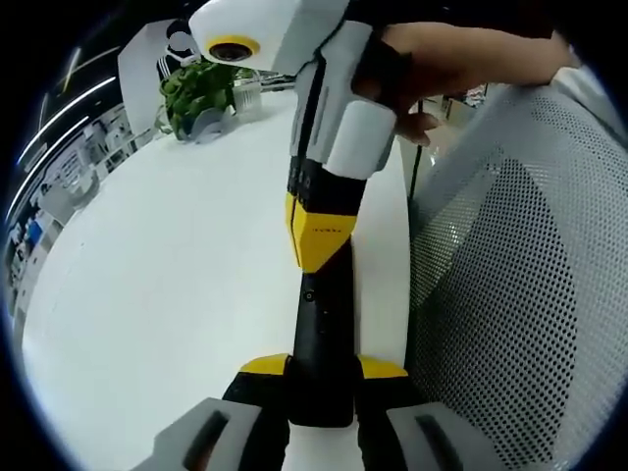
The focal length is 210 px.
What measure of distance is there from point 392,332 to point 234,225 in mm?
185

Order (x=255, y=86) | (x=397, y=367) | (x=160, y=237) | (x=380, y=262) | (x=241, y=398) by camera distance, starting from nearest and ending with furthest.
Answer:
(x=241, y=398)
(x=397, y=367)
(x=380, y=262)
(x=160, y=237)
(x=255, y=86)

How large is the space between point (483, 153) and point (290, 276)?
208 millimetres

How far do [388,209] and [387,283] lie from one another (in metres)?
0.10

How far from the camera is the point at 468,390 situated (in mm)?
92

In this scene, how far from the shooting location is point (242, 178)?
10.77 inches

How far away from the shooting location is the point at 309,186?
8.7 cm

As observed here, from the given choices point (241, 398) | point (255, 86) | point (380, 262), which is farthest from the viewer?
point (255, 86)

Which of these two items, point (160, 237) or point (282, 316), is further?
point (160, 237)

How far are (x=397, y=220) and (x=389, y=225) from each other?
1.4 centimetres

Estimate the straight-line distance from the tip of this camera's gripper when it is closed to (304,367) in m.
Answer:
0.03

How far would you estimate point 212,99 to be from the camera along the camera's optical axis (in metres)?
0.40

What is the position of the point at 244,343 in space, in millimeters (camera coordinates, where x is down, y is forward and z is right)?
(65, 131, -58)

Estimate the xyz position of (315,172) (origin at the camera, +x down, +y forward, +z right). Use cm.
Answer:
(-3.4, 8.3, -0.4)

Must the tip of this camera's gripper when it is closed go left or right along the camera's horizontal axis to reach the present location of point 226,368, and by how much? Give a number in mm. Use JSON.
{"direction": "left", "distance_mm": 67}

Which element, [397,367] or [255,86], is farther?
[255,86]

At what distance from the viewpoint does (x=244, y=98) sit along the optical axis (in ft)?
1.47

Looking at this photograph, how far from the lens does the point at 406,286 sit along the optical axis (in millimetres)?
156

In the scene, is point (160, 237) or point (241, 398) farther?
point (160, 237)

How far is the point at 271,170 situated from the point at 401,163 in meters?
0.21

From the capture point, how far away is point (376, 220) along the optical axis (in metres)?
0.21

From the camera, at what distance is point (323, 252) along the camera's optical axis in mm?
112

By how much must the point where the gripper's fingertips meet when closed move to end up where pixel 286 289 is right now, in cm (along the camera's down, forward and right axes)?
(-2.1, 3.5, -2.8)

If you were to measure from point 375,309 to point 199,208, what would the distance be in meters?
0.24

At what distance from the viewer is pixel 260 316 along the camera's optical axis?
14.5cm

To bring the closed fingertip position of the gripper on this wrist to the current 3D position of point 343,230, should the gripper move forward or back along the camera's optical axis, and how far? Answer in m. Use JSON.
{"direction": "back", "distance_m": 0.022}

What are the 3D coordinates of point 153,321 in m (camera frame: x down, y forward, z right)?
(0.063, 0.135, -0.158)
